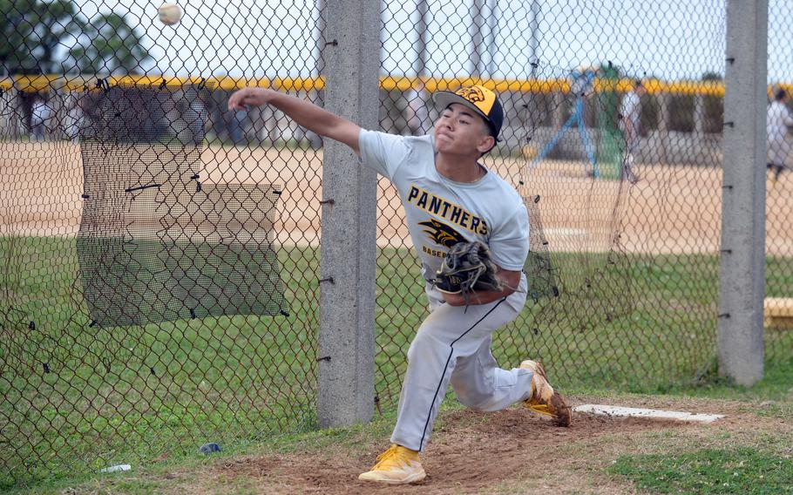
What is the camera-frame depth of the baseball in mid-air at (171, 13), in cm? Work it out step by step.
Edge pixels: (157, 14), (182, 14)
Real span across the line of sight ~ 11.4 cm
Span in pixels = 182 - 157 = 25 px
Focal length ~ 1810 px
Distance from the camera = focal length * real span / span in pixels = 1810 * 11.4 / 25 = 825.4 cm
